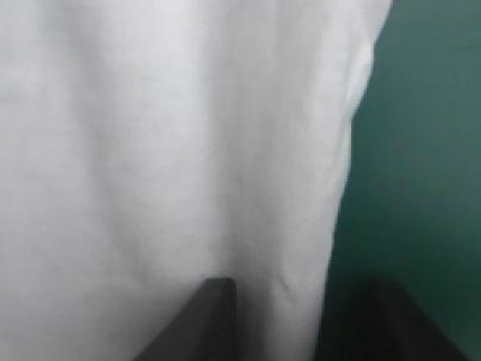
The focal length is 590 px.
By how much should the gripper move forward to bring its tips level with the T-shirt at x=140, y=77? Answer in meters.
Answer: 0.010 m.
Do you need to move left to be aligned with the T-shirt at x=140, y=77?
A. No
B. Yes
Answer: B
In the eye-in-hand camera, how far vertically is the T-shirt at x=140, y=77 from the gripper's approach line?
A. 0.049 m up
B. 0.049 m down
Answer: A
